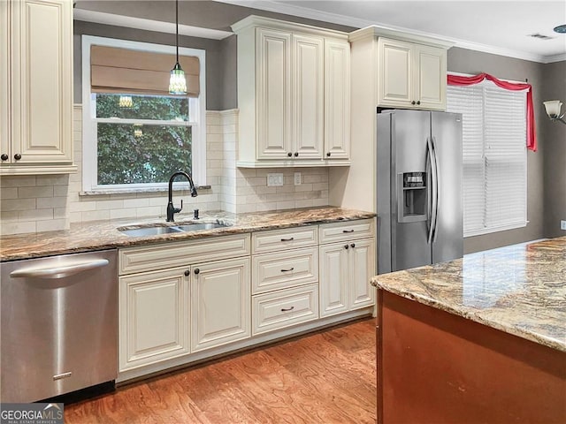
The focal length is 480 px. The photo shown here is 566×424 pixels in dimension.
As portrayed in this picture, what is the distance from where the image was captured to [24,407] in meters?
2.50

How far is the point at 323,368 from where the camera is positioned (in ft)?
10.2

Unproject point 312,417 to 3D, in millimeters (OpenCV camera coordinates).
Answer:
(155, 1078, 2539)

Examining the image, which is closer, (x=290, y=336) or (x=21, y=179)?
(x=21, y=179)

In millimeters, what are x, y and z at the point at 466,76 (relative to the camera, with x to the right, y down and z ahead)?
(2081, -1539, 5492)

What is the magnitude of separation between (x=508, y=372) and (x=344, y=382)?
1605 mm

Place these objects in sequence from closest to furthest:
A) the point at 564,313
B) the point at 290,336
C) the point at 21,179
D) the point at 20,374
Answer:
the point at 564,313, the point at 20,374, the point at 21,179, the point at 290,336

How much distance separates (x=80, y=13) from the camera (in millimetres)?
3293

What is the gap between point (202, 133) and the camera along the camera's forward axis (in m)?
3.98

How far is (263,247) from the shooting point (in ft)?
11.0

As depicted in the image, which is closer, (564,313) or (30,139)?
(564,313)

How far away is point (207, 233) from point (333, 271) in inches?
46.5

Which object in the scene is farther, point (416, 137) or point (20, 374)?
point (416, 137)

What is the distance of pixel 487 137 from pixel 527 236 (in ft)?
5.05

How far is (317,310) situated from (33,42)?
102 inches

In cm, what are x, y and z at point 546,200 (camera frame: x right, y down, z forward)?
(355, -15, 654)

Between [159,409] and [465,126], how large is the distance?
4.56 m

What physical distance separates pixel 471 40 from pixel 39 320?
506cm

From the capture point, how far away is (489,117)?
5824 mm

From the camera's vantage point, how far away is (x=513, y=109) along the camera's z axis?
6.08m

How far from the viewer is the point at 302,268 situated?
3.60 m

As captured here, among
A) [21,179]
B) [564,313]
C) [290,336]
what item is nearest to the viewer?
[564,313]

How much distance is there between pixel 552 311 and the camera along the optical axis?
1.50m
